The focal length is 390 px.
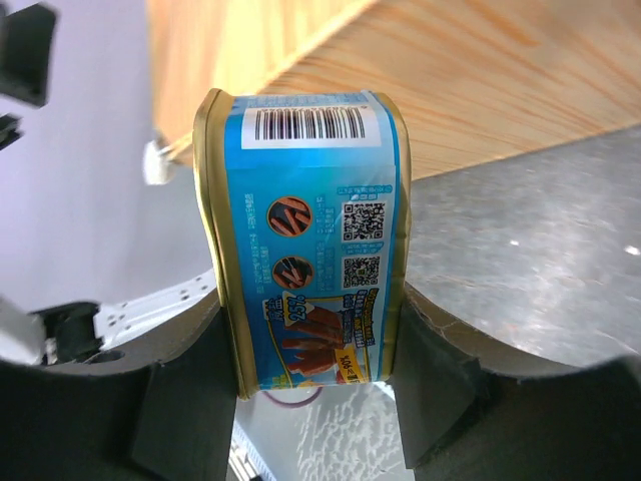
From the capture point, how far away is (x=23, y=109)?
2.022 ft

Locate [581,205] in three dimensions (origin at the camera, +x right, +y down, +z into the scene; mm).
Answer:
(236, -32, 350)

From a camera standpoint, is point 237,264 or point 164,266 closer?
point 237,264

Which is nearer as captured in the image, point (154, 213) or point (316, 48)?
point (316, 48)

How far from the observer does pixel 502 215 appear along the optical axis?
0.408m

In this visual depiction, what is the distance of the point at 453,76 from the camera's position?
0.203 meters

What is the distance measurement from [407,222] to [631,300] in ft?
1.079

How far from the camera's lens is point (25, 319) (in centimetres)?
46.8

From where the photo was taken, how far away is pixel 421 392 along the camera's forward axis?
0.311ft

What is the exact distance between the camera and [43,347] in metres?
0.504

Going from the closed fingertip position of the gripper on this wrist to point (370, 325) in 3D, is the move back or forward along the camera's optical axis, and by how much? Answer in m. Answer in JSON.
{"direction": "back", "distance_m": 0.033}

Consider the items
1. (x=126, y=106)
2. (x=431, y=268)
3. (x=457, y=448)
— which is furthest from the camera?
(x=126, y=106)

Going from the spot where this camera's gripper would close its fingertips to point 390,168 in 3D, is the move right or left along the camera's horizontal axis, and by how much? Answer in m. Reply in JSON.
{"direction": "right", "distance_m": 0.019}

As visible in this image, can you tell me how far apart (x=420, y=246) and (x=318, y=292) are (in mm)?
402

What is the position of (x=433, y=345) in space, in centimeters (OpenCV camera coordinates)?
(2.4, 2.2, 8.5)

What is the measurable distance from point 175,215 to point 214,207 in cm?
77.9

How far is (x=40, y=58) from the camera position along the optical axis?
302 mm

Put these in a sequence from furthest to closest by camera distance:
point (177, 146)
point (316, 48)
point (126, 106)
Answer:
point (126, 106) → point (177, 146) → point (316, 48)

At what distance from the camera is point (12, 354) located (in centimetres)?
46.2

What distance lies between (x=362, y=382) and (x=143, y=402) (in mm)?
82

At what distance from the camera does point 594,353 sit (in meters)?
0.345

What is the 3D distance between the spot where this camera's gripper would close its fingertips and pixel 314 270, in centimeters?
4.5

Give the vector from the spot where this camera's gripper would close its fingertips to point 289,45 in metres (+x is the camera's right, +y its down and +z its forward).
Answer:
(-0.013, -0.111, 0.037)

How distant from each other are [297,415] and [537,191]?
544 mm

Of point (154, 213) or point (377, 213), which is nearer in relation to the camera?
point (377, 213)

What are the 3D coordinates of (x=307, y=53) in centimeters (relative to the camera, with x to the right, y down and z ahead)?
(-0.5, -8.1, 16.8)

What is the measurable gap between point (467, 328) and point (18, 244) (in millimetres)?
804
